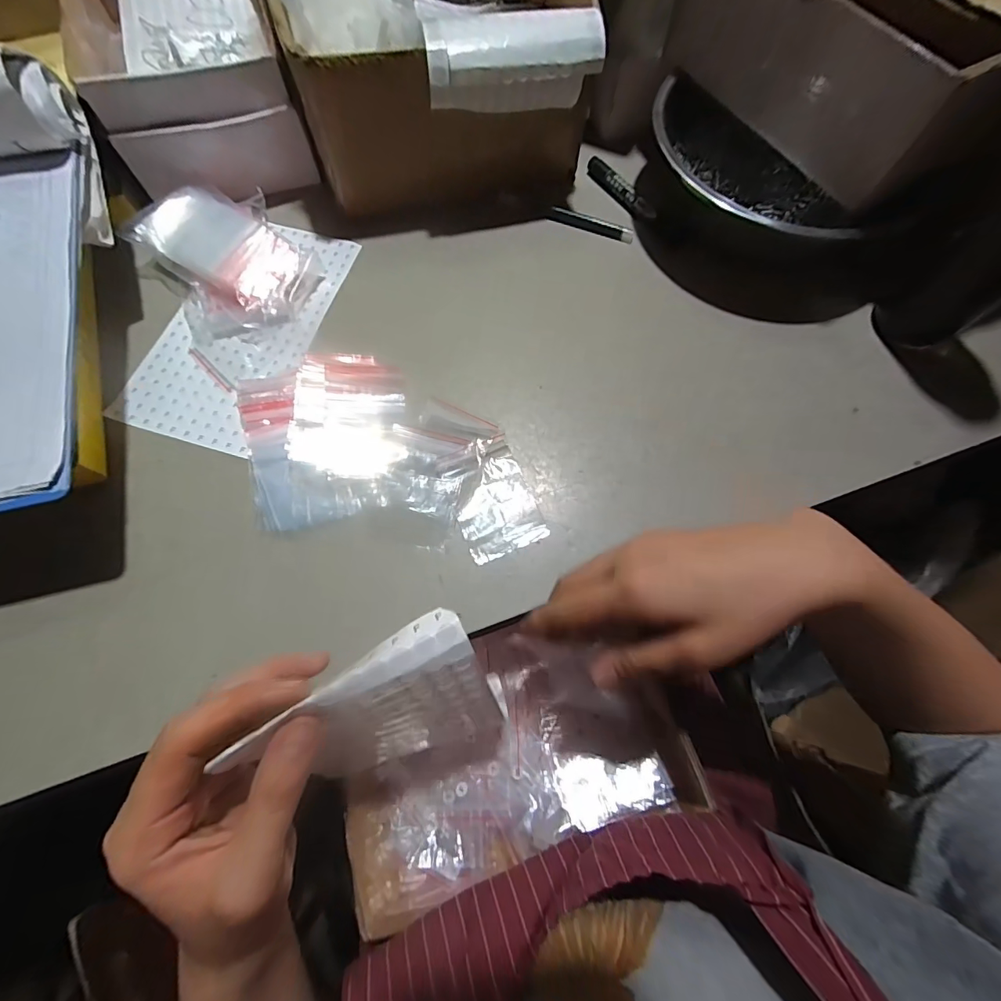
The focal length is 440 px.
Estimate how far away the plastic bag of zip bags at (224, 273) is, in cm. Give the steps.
Edges: (178, 189), (280, 324)
Actual span ≈ 15.1 cm
Span in the image = √((280 − 178)² + (324 − 189)²) = 169 px
Depth = focal length × actual span / span in the image = 440 × 15.1 / 169 = 39.3 cm
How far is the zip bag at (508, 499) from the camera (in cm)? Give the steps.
Edges: (500, 435), (546, 538)
Actual span ≈ 8.5 cm
Span in the image = √((546 − 500)² + (538 − 435)²) = 113 px
Depth = focal length × actual span / span in the image = 440 × 8.5 / 113 = 33.1 cm
